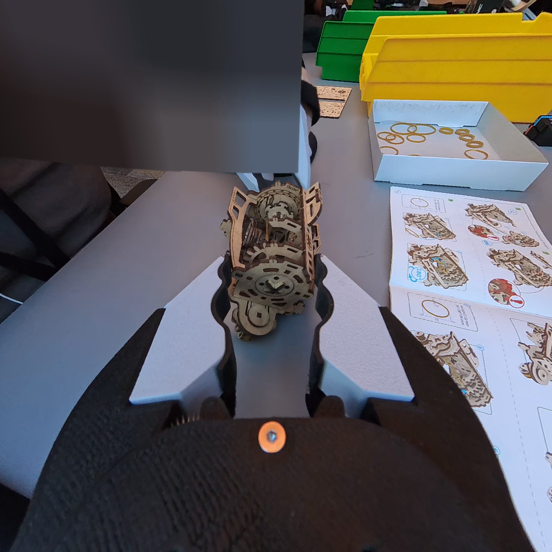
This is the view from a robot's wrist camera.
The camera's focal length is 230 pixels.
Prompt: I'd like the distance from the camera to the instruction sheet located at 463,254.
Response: 21 cm

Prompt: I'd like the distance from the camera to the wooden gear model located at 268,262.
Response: 13 cm

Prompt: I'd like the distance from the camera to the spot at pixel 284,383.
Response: 16 cm

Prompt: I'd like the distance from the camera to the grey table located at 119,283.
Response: 21 cm

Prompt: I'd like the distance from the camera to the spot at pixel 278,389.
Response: 15 cm

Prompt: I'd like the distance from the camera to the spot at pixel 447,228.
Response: 23 cm

